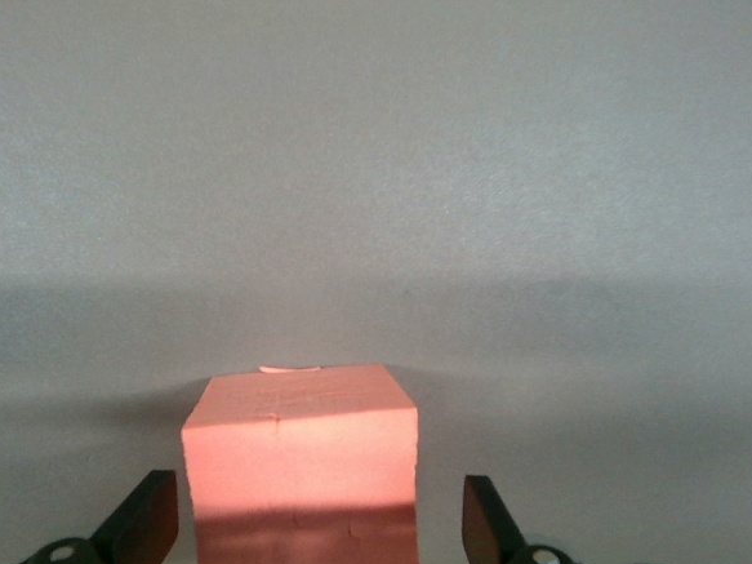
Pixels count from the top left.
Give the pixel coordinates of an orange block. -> (303, 484)
